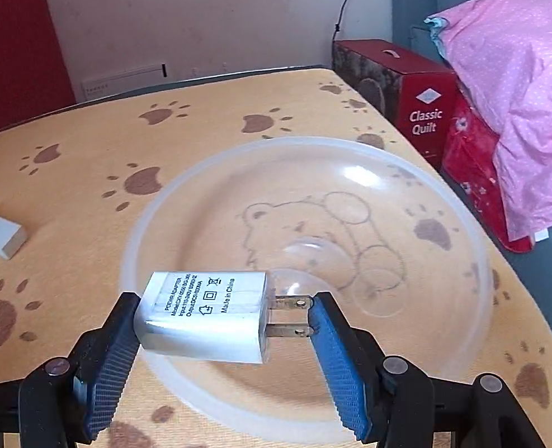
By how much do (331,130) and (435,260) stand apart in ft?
0.618

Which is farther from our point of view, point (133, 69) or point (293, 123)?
point (133, 69)

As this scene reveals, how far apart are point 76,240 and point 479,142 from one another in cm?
128.2

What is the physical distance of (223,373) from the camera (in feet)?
0.580

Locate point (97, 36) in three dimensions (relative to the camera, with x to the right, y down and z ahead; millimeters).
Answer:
(-769, -838, 1215)

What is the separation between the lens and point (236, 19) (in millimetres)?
1311

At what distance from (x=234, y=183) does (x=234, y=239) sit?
0.052 metres

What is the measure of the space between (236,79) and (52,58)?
3.768 ft

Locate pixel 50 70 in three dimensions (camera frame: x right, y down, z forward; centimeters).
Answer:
(-89.2, -62.3, 107.1)

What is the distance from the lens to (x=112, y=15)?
3.847 ft

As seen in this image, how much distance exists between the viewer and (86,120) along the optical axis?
40.6cm

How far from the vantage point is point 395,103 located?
3.636 ft

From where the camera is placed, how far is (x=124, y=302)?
0.104 m

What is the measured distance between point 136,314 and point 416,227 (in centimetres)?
21.7

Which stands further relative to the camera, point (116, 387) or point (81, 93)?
point (81, 93)

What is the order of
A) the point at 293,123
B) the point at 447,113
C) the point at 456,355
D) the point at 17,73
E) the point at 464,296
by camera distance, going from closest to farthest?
the point at 456,355
the point at 464,296
the point at 293,123
the point at 17,73
the point at 447,113

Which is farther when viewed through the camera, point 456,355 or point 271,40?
point 271,40

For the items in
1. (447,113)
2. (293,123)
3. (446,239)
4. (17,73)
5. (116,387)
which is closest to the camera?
(116,387)

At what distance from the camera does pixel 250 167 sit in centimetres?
27.8

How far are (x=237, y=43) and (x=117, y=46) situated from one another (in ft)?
1.802

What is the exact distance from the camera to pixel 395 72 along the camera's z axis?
105.0 centimetres

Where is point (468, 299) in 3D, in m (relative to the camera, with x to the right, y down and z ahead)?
(0.133, 0.052, 0.205)

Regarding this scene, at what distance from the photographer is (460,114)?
1.176 metres
